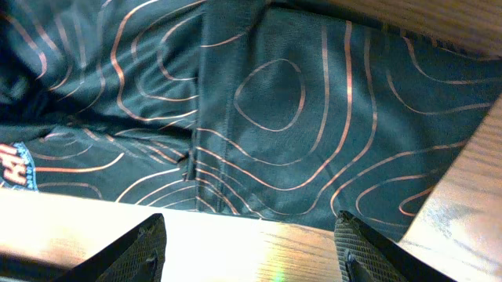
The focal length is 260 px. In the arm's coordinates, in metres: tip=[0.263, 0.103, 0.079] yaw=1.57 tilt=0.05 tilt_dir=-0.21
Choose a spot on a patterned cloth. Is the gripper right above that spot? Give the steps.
Patterned cloth: pixel (274, 110)
Spot straight below the gripper: (250, 135)
Gap right in the picture ≈ 0.015 m
Gap up in the picture ≈ 0.017 m
Picture right, in the arm's axes = (cos(yaw), sin(yaw)) = (cos(1.57), sin(1.57)) = (0.001, 1.000)
Picture up, in the arm's axes = (-sin(yaw), cos(yaw)) = (-1.000, 0.001)
Move = gap right · picture right + gap up · picture up = 0.015 · (0.001, 1.000) + 0.017 · (-1.000, 0.001) = (-0.017, 0.015) m
New position = tip + move = (0.263, 0.103) + (-0.017, 0.015) = (0.246, 0.118) m
Length of the move = √((-0.017)² + 0.015²) = 0.023 m
Lined up (within 0.02 m)? 0.023 ≥ 0.02, so no
